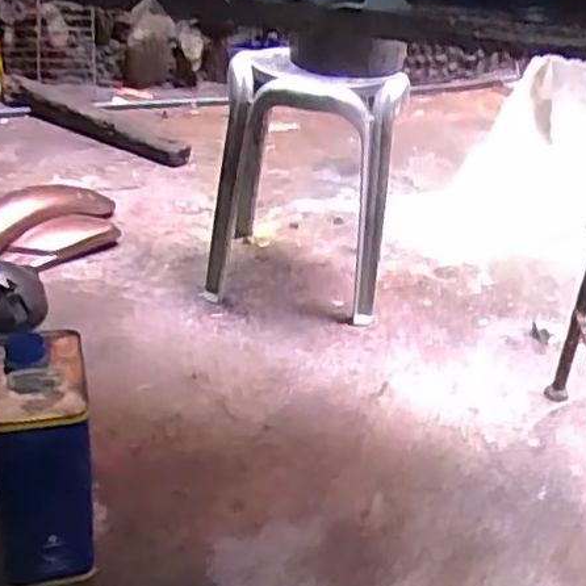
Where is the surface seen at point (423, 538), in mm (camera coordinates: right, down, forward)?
(164, 306, 1017)

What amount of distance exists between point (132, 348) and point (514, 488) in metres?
0.646

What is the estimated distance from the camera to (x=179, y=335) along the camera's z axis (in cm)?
140.0

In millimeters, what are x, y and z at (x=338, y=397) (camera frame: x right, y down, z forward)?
(69, 158, 1230)

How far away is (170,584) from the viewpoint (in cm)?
93.8

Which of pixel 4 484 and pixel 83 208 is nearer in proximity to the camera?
pixel 4 484

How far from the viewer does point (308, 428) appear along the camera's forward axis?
3.861ft

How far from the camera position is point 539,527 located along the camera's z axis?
1.063 metres

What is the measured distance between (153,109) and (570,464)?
5.345 feet

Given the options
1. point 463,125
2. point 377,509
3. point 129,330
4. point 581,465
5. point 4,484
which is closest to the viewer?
point 4,484

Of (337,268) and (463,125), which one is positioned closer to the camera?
(337,268)

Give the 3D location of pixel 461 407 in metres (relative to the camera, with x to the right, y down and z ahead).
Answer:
(0.259, 0.176, 1.238)

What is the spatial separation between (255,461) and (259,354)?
0.248 m

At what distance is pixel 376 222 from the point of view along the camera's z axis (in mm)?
1394

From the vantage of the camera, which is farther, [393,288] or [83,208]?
[83,208]

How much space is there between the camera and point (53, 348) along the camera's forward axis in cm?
94.5

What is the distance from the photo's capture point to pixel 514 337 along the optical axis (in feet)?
4.576

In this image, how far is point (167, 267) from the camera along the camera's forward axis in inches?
63.33

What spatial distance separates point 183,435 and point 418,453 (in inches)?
13.09

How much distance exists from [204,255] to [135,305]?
0.641 ft

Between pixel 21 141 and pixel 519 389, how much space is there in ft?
4.654

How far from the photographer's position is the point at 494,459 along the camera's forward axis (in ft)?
3.802

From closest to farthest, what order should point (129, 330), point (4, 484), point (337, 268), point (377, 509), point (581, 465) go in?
point (4, 484)
point (377, 509)
point (581, 465)
point (129, 330)
point (337, 268)
